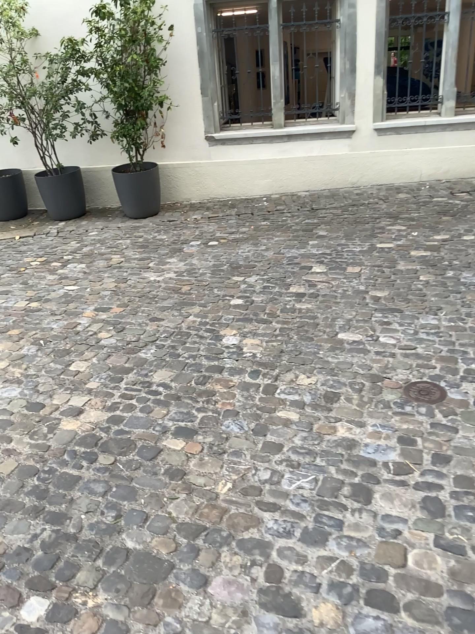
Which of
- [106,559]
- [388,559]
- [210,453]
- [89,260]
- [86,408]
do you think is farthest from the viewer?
[89,260]

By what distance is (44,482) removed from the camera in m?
2.16

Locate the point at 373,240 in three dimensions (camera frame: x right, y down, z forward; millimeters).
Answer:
(1176, -598, 4512)

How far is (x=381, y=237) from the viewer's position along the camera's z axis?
4551 mm

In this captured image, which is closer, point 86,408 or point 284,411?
point 284,411

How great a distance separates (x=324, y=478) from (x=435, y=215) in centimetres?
365

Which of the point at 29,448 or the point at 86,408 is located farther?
the point at 86,408

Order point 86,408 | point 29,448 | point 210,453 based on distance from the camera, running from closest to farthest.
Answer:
point 210,453 → point 29,448 → point 86,408

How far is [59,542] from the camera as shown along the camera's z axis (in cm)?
187

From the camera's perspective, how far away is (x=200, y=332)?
3.26 metres

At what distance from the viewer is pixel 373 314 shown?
322 cm

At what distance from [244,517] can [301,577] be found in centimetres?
31

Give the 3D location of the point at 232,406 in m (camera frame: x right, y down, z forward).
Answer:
(-0.02, 0.46, 2.52)

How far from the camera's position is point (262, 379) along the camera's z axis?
2.70 m

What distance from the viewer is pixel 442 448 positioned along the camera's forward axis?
82.2 inches

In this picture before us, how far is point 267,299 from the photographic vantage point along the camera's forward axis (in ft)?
11.8

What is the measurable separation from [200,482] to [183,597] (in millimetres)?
491

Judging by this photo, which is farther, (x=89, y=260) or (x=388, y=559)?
(x=89, y=260)

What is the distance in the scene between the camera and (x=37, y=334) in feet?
11.4

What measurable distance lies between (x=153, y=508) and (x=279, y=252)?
9.32 feet

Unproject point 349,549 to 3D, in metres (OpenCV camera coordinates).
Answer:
(0.37, 0.78, 1.72)

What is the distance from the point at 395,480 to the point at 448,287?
1881 mm

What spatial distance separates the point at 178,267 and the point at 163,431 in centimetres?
220
